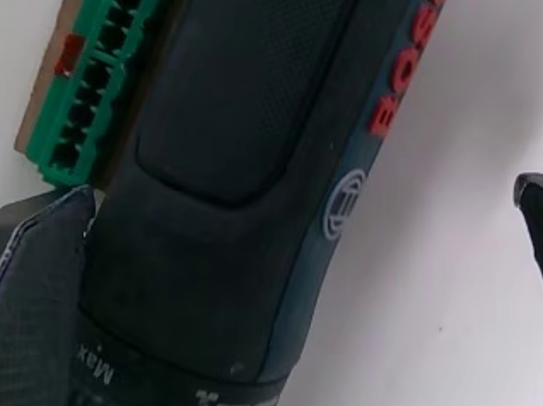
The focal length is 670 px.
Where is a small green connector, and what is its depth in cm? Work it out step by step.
Pixel: (128, 0)
Edge pixels: (67, 40), (140, 69)
Apparent size = √((140 − 67)² + (69 − 40)²) = 79 px
Physical size ≈ 1.3 cm
Distance = focal length × physical size ÷ apparent size = 670 × 1.3 ÷ 79 = 11.0 cm
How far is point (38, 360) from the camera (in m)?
0.079
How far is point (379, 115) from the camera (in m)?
0.089
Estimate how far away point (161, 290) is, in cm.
9.2
